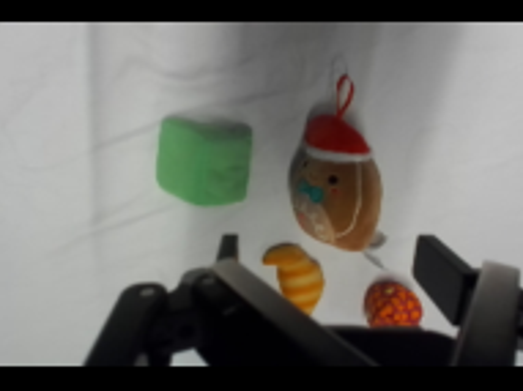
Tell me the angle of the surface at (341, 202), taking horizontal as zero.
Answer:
23°
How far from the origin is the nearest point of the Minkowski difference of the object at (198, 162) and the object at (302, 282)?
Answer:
3 inches
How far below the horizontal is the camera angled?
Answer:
71°
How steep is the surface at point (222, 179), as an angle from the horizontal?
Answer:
32°
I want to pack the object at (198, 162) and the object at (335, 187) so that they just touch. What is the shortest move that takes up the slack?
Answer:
2 inches
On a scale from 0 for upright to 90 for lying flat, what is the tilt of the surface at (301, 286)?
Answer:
79°
